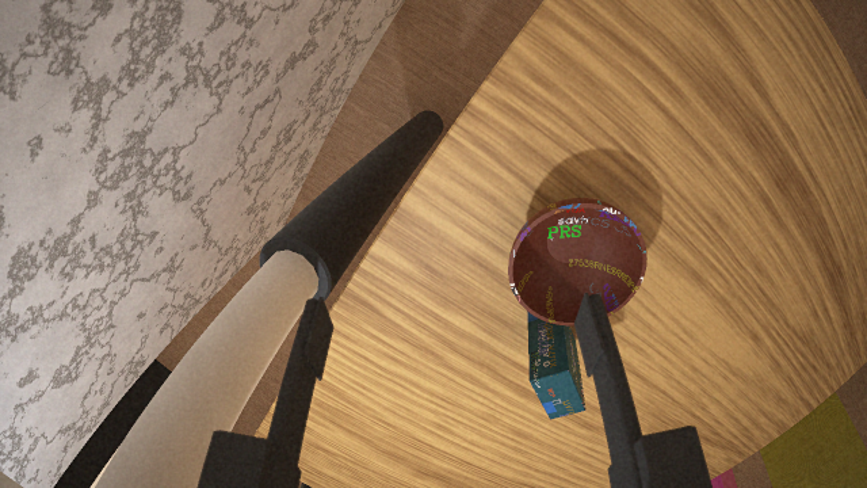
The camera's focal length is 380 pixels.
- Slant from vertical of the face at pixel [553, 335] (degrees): 0
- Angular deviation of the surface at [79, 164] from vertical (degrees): 0
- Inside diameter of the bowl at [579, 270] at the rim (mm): 110
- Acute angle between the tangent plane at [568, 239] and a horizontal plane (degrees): 0
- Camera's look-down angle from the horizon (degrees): 60
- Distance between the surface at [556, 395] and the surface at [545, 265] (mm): 120
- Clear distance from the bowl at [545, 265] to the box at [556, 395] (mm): 9
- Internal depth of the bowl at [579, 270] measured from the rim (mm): 49
